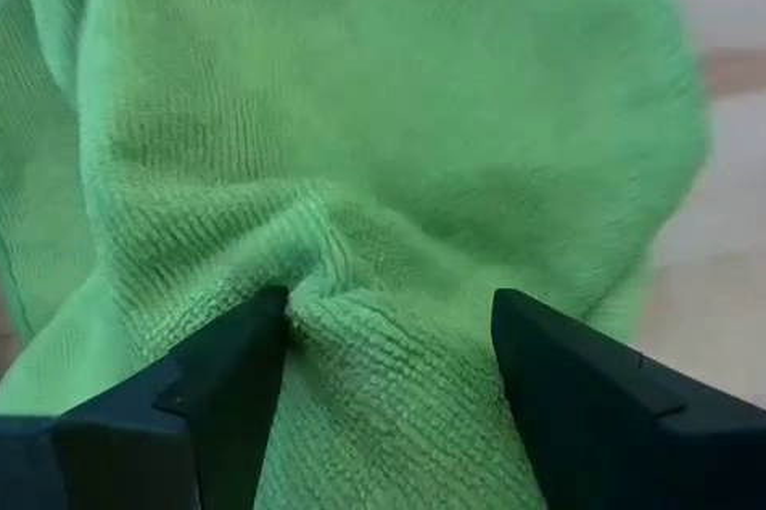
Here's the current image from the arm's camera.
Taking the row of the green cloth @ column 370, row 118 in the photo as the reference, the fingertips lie below it.
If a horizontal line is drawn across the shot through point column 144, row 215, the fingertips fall below it.
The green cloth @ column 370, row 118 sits 13 cm from the camera.
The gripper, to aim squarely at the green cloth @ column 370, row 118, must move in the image up.
